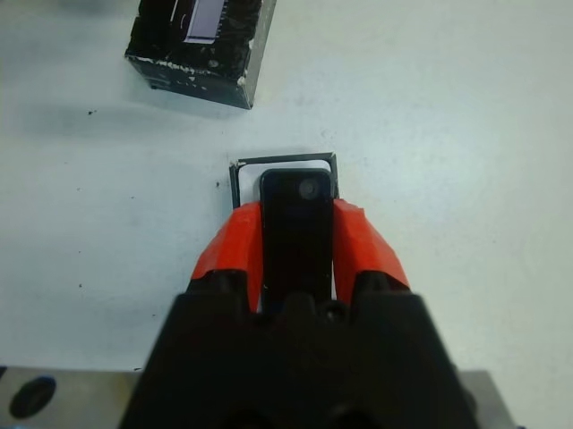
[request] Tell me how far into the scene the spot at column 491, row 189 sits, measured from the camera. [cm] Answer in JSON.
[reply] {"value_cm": 15.1}
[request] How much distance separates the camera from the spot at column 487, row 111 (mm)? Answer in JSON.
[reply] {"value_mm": 152}
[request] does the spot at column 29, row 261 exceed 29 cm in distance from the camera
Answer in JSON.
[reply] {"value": false}
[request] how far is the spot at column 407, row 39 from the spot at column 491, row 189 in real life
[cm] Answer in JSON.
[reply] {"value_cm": 9.8}
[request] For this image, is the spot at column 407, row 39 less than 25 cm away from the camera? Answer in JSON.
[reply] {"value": true}
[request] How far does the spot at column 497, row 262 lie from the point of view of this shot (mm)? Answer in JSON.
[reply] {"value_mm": 150}
